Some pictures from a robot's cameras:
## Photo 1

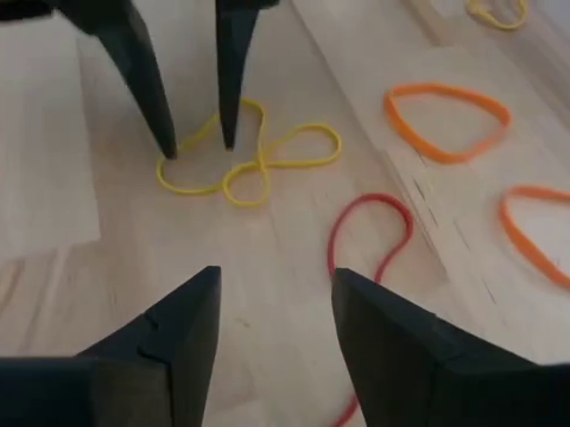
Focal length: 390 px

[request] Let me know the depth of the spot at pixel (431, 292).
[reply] 16.7 cm
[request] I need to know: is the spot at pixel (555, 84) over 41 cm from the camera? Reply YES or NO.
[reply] NO
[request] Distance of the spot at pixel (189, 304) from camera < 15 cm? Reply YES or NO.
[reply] YES
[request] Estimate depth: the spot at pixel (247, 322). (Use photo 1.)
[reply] 15.0 cm
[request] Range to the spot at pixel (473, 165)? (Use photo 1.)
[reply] 20.5 cm
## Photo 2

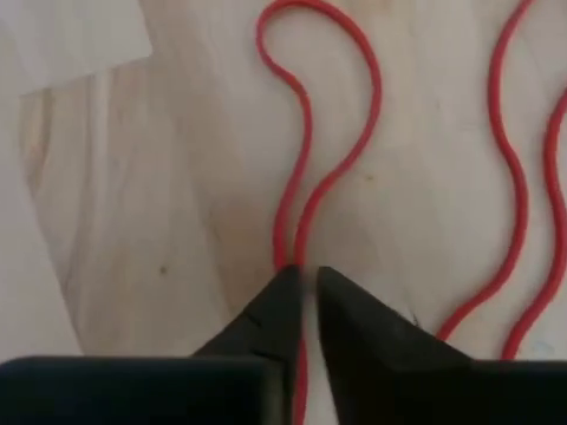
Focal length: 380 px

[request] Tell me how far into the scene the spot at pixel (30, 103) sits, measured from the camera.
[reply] 10.9 cm
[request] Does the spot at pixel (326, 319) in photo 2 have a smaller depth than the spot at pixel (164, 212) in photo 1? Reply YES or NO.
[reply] YES
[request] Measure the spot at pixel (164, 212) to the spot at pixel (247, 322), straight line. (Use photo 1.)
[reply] 6.1 cm
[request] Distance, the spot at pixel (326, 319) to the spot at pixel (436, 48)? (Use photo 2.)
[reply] 8.3 cm
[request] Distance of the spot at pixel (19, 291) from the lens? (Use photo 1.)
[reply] 14.2 cm
